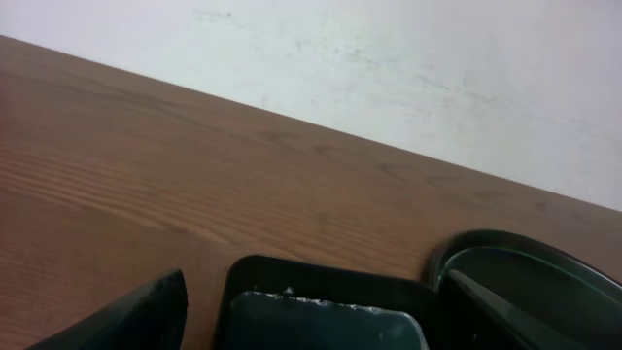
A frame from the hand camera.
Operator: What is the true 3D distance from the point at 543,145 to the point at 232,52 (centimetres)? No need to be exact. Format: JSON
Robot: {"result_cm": 62}
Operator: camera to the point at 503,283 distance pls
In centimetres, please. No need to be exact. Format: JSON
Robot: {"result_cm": 38}
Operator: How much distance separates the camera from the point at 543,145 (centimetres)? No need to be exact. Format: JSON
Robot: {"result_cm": 63}
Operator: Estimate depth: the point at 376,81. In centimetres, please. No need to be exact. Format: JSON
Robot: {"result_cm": 56}
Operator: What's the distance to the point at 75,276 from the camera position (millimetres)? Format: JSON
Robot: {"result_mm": 237}
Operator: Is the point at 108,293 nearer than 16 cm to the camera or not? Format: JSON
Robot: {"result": false}
